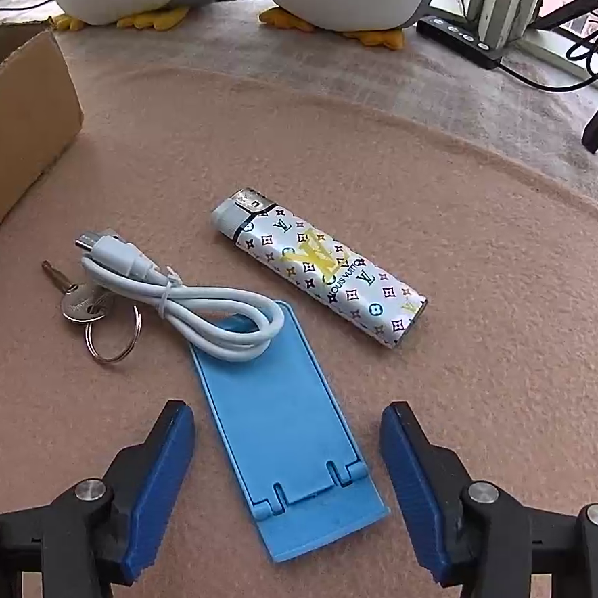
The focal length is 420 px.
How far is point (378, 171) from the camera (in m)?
0.176
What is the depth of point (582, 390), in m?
0.127
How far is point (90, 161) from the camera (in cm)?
18.0
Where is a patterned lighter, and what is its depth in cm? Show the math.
Location: (319, 268)
Endpoints: (299, 289), (334, 237)
Size in the image = √((334 − 299)² + (289 − 237)²) = 63 px
Actual size ≈ 2.2 cm
Depth = focal length × actual size / size in the image = 420 × 2.2 / 63 = 14.7 cm
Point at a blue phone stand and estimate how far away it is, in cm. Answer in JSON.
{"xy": [289, 428], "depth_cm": 11.8}
